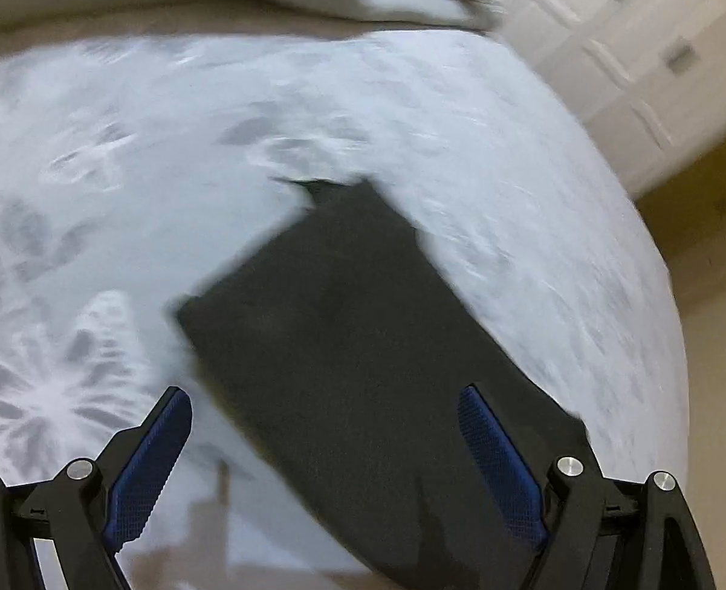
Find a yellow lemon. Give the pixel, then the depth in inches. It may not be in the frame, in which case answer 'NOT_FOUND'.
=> NOT_FOUND
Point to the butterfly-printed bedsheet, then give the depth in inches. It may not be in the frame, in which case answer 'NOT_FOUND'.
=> 53,199, 5.9 inches
